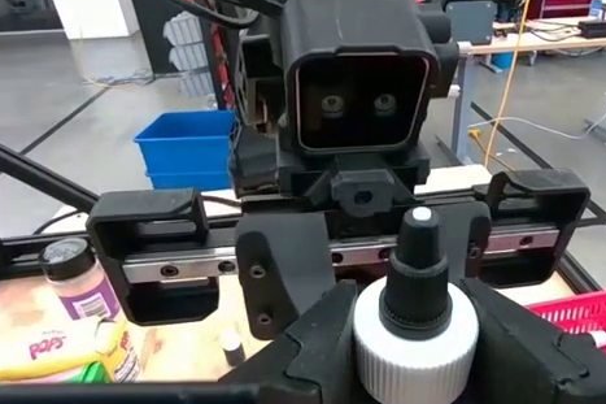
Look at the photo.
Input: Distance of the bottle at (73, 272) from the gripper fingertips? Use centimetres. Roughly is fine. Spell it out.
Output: forty-two centimetres
